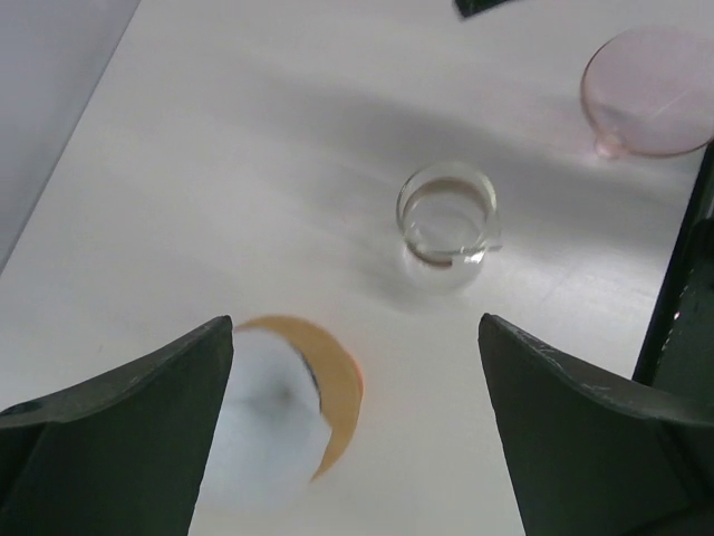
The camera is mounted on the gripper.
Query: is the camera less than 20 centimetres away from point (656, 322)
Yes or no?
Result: no
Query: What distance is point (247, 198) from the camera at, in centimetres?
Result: About 49.5 centimetres from the camera.
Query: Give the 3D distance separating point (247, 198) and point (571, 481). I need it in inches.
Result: I'd say 18.1 inches.
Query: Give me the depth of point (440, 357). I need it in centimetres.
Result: Its depth is about 42.3 centimetres.
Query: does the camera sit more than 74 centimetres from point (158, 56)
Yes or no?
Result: no
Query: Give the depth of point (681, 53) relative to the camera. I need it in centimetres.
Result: 37.7 centimetres or so.
